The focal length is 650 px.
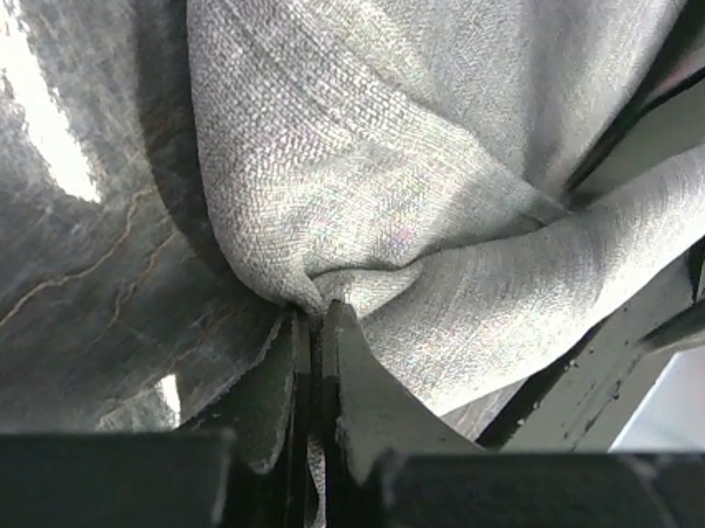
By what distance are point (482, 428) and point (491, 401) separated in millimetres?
11

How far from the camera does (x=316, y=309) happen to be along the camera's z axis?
0.469 feet

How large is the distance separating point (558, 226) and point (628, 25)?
0.278 ft

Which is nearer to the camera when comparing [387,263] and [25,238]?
[25,238]

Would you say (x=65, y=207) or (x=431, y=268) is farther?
(x=431, y=268)

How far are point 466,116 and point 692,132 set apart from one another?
0.073 meters

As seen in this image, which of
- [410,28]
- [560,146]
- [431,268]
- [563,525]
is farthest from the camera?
[560,146]

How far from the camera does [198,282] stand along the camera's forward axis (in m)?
0.132

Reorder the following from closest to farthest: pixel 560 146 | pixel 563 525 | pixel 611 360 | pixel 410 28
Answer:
pixel 563 525 → pixel 410 28 → pixel 560 146 → pixel 611 360

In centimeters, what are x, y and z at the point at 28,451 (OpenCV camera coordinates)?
(-1.7, 1.0, 3.3)

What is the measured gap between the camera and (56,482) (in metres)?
0.032

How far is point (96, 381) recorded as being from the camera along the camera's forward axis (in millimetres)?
122

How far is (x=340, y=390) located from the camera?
0.310 ft

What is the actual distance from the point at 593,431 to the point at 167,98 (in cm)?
32.7

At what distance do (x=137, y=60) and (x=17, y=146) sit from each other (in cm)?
2.4

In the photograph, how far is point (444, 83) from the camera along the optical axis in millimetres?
166

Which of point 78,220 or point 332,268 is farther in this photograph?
point 332,268

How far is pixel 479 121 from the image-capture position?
0.184 meters

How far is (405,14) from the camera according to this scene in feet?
0.483

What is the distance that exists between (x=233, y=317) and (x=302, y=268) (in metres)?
0.019

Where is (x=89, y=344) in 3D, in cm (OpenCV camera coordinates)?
(-4.8, 1.5, 11.8)

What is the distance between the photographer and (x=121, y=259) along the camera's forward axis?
0.382ft

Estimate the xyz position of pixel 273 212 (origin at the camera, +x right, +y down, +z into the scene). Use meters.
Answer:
(-0.016, -0.010, 0.128)
